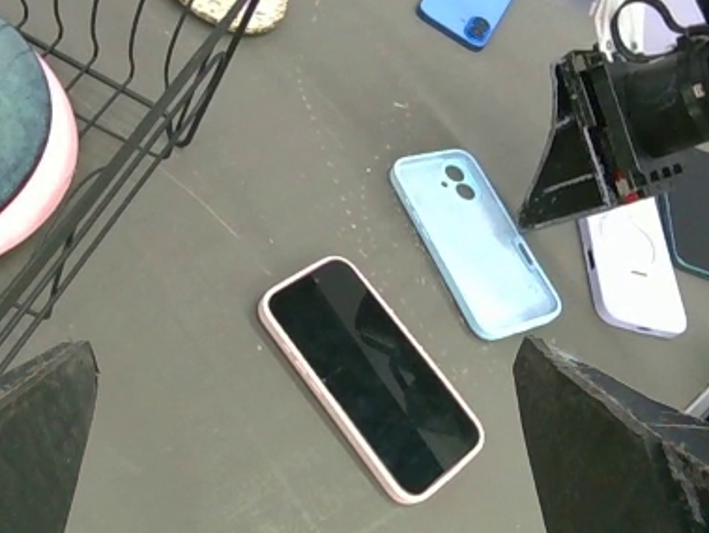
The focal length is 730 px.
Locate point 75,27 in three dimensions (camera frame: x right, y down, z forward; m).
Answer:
(-0.199, -0.171, 0.506)

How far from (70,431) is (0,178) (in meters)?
0.274

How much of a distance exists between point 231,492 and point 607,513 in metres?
0.307

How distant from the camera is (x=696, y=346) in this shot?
0.580 metres

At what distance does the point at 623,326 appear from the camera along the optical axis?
557 millimetres

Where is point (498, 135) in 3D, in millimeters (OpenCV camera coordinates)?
(119, -110, 623)

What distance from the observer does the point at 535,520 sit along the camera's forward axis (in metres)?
0.447

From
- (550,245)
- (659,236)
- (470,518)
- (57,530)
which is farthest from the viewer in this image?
(659,236)

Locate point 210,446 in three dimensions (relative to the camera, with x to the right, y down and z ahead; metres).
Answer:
(-0.079, 0.098, 0.393)

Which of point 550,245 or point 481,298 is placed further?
point 550,245

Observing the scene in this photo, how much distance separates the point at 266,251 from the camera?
47.2 cm

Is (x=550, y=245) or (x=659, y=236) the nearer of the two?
(x=550, y=245)

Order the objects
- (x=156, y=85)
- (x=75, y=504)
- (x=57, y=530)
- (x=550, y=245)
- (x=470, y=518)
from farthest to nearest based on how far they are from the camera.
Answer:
1. (x=550, y=245)
2. (x=156, y=85)
3. (x=470, y=518)
4. (x=75, y=504)
5. (x=57, y=530)

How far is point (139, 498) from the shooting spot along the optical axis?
0.365 metres

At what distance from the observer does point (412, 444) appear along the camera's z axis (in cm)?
42.9

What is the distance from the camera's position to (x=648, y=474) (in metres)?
0.095

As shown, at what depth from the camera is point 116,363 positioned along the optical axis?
1.299ft

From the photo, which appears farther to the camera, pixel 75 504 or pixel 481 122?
pixel 481 122

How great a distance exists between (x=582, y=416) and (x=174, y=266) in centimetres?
35.7

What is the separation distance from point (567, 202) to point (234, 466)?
10.80 inches

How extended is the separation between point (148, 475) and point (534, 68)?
20.21 inches

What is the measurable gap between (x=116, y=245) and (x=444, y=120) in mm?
297

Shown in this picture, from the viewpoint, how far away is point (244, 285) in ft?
1.485
